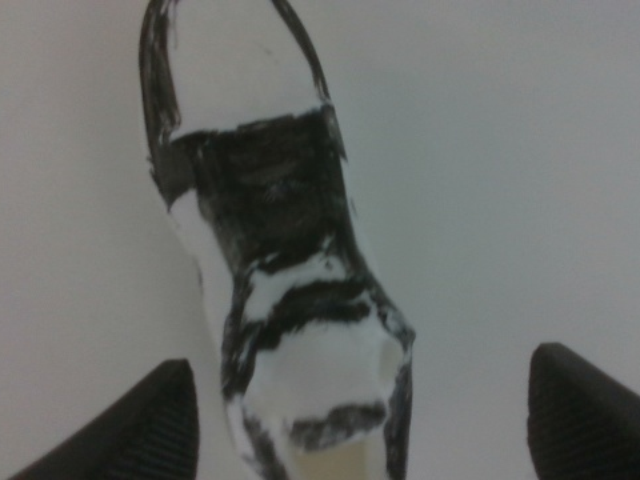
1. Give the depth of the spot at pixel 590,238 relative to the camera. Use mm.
219
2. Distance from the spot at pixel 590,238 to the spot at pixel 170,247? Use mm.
149
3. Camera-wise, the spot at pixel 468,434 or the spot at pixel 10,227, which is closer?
spot at pixel 10,227
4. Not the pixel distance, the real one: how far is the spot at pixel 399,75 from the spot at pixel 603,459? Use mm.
143
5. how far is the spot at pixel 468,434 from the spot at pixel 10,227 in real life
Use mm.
165
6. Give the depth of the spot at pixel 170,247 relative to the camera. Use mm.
193
